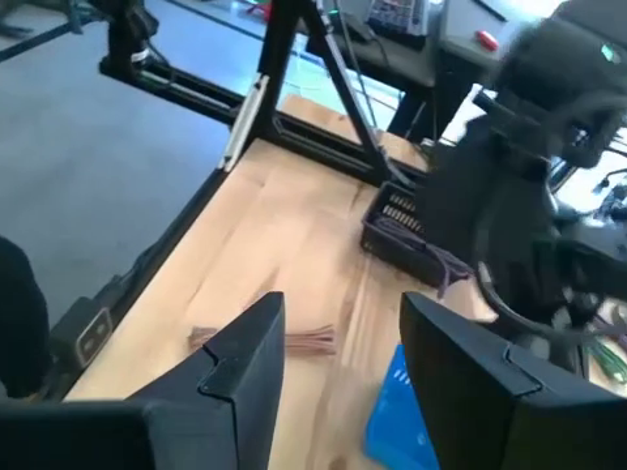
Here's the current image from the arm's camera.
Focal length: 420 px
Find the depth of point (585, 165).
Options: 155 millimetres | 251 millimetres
251 millimetres

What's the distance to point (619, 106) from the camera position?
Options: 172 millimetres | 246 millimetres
246 millimetres

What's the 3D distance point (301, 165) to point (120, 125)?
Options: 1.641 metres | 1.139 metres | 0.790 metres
1.641 metres

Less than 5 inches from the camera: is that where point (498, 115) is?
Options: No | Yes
No

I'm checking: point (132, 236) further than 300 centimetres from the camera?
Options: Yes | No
No

